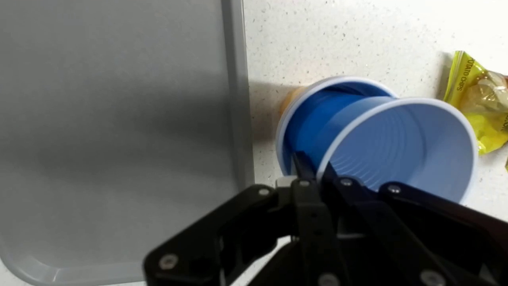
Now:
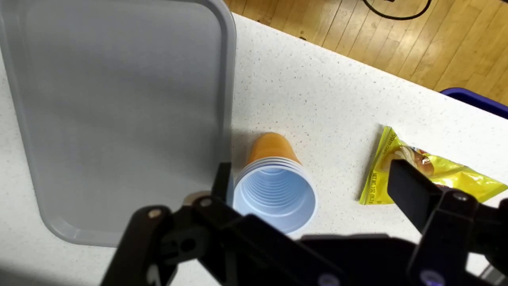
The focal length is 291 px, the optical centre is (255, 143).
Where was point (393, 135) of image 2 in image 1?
[470, 60]
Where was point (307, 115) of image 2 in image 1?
[348, 56]
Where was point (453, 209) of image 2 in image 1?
on the gripper
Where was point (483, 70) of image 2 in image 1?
hidden
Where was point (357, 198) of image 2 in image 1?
hidden
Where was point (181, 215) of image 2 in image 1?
on the gripper
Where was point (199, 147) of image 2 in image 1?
[207, 125]
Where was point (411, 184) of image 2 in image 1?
on the gripper
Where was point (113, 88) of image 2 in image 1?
[71, 58]
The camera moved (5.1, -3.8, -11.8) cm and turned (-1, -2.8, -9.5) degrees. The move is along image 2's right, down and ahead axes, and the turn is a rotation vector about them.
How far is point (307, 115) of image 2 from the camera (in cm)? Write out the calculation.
Match in image 1: (348, 56)
Lens distortion: small
With the camera's turn undone = (348, 56) rotated by (1, 2.8, 9.5) degrees = (378, 67)
Shift in x = 378 - 307 = 71 px
Pixels from centre = 378 - 255 = 123 px
Depth = (focal length * move right - pixels from centre * move ahead) / shift = (291 * 5.1 - 123 * (-11.8)) / 71 = (1484.1 - (-1451.4)) / 71 = 2935.5 / 71 = 41.3 cm
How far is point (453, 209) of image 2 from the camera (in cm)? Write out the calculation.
Match in image 1: it moves with the camera, so can't triangulate
Depth ~ 10.5 cm
